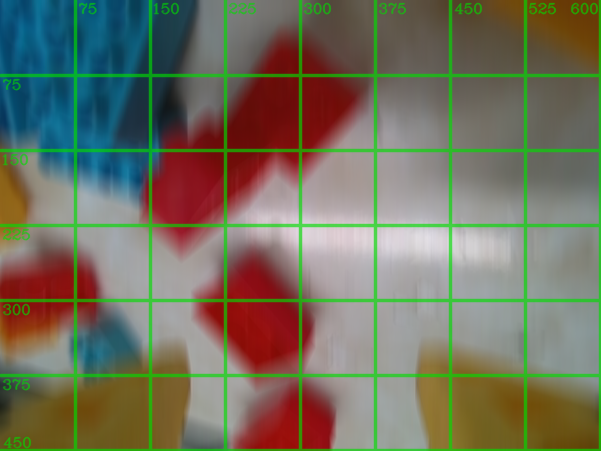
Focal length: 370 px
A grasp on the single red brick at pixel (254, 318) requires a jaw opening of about 1.9 inches.
